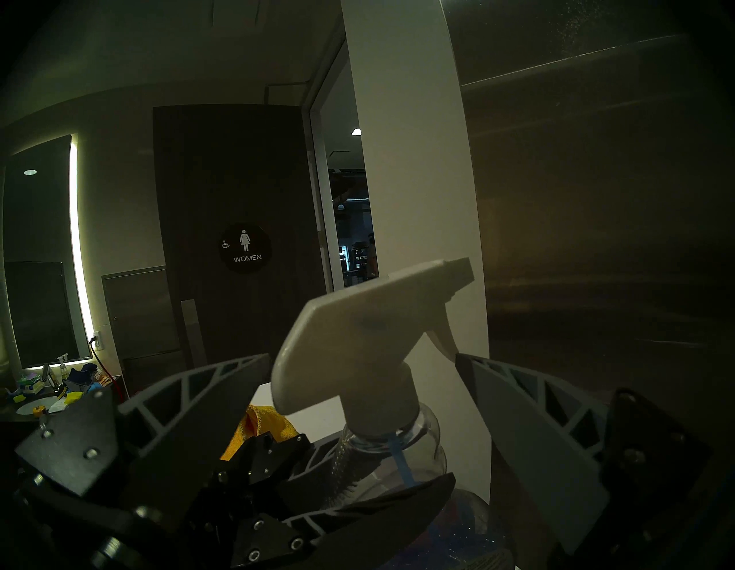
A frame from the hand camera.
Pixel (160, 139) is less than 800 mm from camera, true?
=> No
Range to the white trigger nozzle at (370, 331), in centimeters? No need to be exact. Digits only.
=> 10
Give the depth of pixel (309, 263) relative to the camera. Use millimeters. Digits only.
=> 1816
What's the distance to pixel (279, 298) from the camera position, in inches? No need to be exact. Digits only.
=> 68
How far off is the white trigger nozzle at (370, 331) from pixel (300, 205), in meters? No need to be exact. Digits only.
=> 1.80
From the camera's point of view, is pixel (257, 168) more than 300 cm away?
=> No
